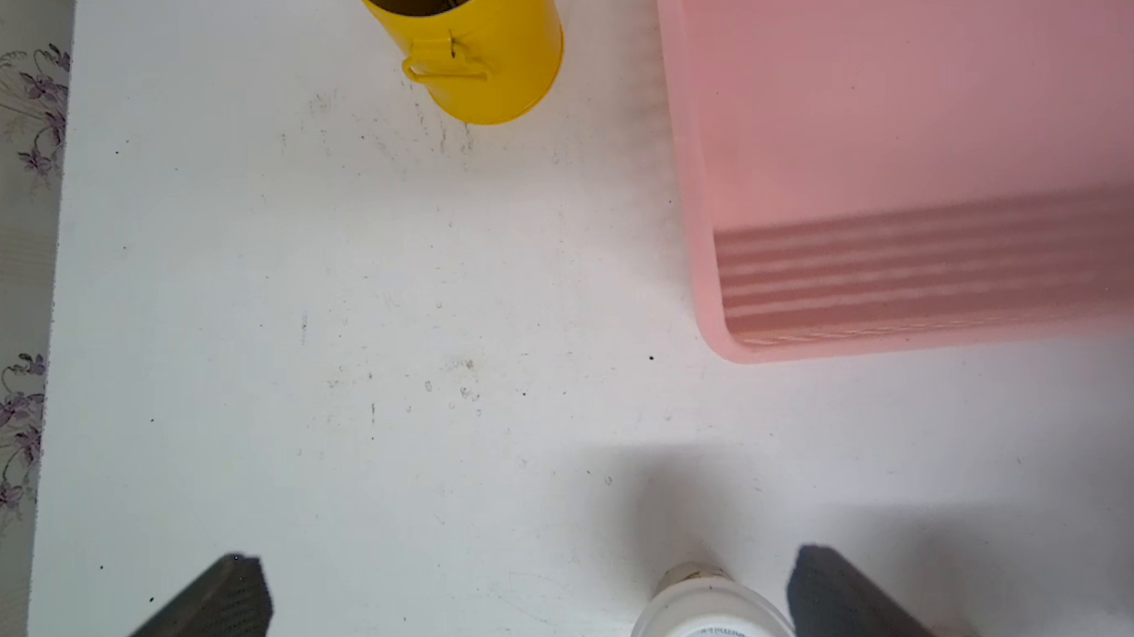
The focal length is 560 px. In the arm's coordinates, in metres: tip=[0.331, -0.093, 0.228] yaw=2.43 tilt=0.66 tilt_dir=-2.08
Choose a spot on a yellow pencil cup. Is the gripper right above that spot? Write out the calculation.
Yellow pencil cup: pixel (481, 51)
Spot straight below the gripper: (594, 433)
Gap right in the image ≈ -0.042 m
Gap up in the image ≈ 0.168 m
Image right, in the arm's axes = (cos(yaw), sin(yaw)) = (cos(2.43), sin(2.43)) = (-0.757, 0.653)
Image up, in the arm's axes = (-sin(yaw), cos(yaw)) = (-0.653, -0.757)
Move = gap right · image right + gap up · image up = -0.042 · (-0.757, 0.653) + 0.168 · (-0.653, -0.757) = (-0.078, -0.155) m
Target = tip + move = (0.331, -0.093) + (-0.078, -0.155) = (0.253, -0.248) m
Distance to move = √((-0.078)² + (-0.155)²) = 0.174 m
Lined up (within 0.02 m)? 0.174 ≥ 0.02, so no
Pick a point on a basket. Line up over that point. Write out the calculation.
Basket: pixel (1001, 134)
Spot straight below the gripper: (594, 433)
Gap right in the image ≈ 0.215 m
Gap up in the image ≈ 0.142 m
Image right, in the arm's axes = (cos(yaw), sin(yaw)) = (cos(2.43), sin(2.43)) = (-0.757, 0.653)
Image up, in the arm's axes = (-sin(yaw), cos(yaw)) = (-0.653, -0.757)
Move = gap right · image right + gap up · image up = 0.215 · (-0.757, 0.653) + 0.142 · (-0.653, -0.757) = (-0.255, 0.033) m
Target = tip + move = (0.331, -0.093) + (-0.255, 0.033) = (0.076, -0.060) m
Distance to move = √((-0.255)² + 0.033²) = 0.257 m
Lined up before moving (within 0.02 m)? 0.257 ≥ 0.02, so no
